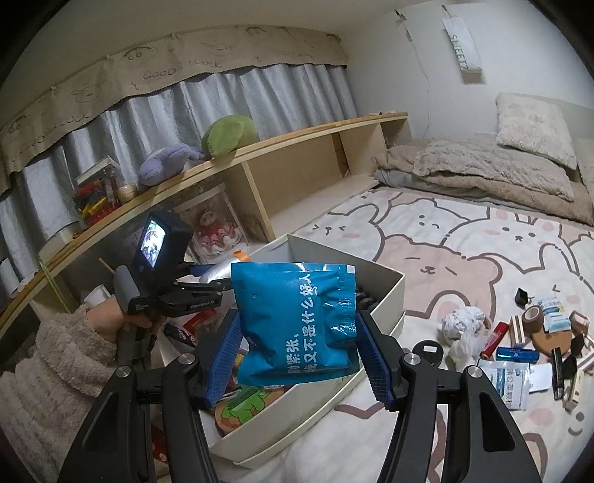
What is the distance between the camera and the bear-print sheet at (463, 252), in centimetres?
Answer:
44.2
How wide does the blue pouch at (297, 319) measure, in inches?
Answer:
2.2
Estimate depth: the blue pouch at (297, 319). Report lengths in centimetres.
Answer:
10.4
